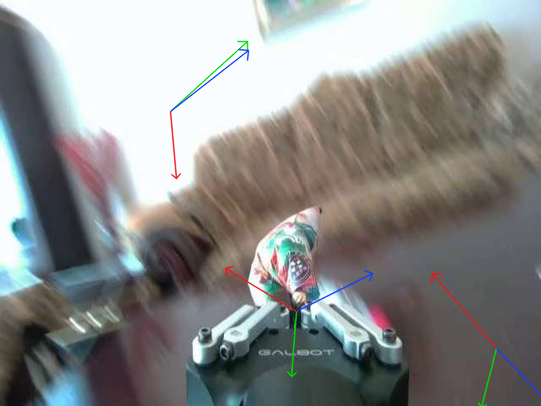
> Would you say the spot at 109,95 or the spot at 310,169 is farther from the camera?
the spot at 109,95
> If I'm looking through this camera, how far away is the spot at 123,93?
roughly 132 cm
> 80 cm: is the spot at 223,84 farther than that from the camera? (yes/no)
yes
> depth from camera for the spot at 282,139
roughly 113 cm
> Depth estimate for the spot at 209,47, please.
roughly 124 cm
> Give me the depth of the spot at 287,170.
roughly 113 cm
